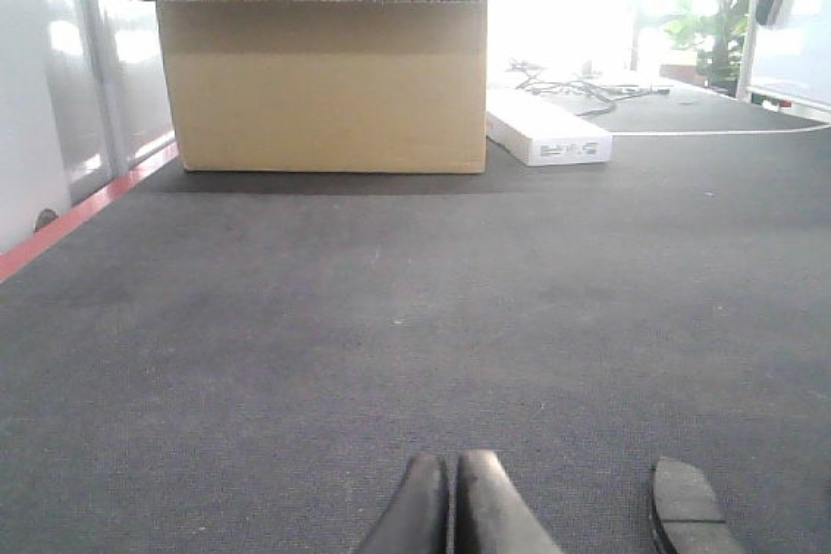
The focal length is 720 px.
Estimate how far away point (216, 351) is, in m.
0.553
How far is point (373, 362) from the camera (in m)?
0.539
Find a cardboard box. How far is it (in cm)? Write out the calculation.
Location: (282, 84)
Edges: (168, 86), (483, 86)
Apparent span = 483 - 168 = 315 px
Actual span ≈ 45.1 cm
Depth = focal length · actual span / apparent span = 720 · 45.1 / 315 = 103.1 cm
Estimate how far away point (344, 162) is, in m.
1.098
